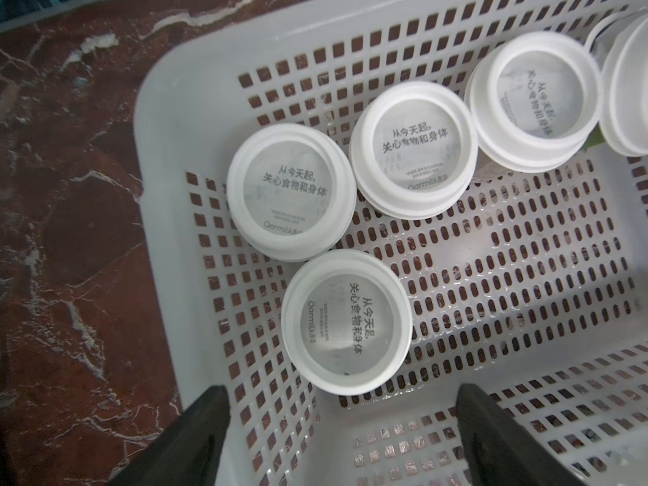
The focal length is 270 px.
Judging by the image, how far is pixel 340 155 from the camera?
14.5 cm

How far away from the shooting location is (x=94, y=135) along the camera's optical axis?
251 mm

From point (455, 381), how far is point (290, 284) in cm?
15.7

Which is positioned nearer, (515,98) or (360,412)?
(515,98)

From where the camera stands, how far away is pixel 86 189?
24.8 centimetres

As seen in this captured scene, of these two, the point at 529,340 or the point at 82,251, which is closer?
the point at 529,340

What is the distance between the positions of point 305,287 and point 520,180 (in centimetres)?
20.0

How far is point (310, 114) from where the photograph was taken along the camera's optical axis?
17.8 cm

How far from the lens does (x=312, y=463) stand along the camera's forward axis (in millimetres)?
170

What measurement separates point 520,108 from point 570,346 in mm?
177

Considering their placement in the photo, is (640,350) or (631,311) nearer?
(640,350)

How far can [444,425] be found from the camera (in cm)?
18.4

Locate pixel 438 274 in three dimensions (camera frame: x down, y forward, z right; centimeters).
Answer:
(2.4, 21.5, 9.3)

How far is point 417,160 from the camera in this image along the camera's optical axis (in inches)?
5.89

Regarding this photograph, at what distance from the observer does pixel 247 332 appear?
0.154 metres

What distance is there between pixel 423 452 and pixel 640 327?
0.650 feet

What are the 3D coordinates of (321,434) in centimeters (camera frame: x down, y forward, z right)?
(12.5, 19.1, -0.1)
